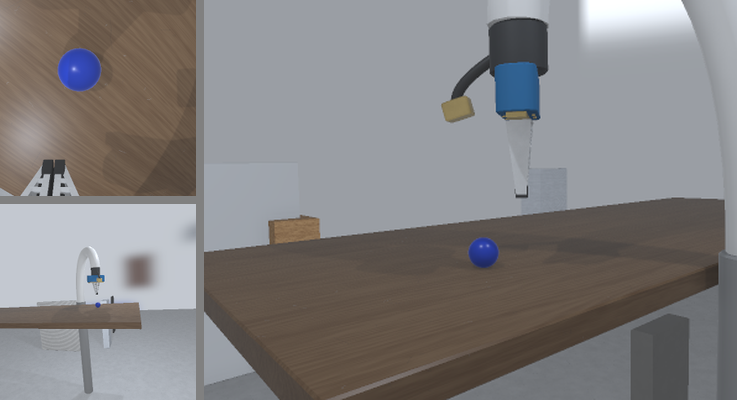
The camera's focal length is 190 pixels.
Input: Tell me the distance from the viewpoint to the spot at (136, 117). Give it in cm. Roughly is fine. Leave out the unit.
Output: 22
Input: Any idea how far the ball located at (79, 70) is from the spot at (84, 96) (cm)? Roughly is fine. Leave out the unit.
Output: 5
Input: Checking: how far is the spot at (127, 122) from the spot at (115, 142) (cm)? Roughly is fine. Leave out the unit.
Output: 3
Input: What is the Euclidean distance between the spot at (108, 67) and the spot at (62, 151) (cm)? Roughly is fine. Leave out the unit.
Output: 11
